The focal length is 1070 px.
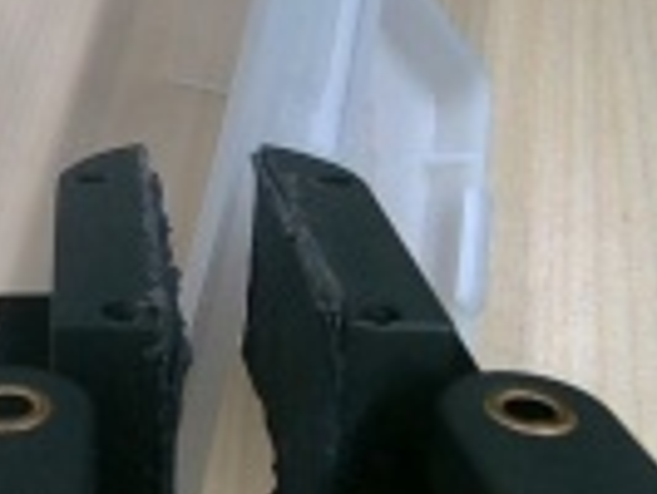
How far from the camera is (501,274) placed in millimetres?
232

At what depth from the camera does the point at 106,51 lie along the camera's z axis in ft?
0.789

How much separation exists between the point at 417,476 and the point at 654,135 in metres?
0.192

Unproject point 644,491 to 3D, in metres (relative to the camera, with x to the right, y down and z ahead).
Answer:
(0.018, 0.014, 0.070)

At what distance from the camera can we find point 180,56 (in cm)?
23.8

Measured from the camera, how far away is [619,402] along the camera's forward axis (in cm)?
22.3

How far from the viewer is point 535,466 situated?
7.1 cm

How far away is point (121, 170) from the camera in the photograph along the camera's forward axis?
0.104 meters

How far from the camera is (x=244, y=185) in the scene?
10.1cm

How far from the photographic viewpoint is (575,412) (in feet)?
0.253

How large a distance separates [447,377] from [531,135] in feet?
0.582

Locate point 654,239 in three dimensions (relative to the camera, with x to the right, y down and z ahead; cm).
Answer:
(6.6, -0.2, 24.3)

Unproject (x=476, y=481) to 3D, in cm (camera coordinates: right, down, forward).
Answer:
(0.9, 1.4, 7.0)

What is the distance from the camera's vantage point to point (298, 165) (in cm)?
10.0
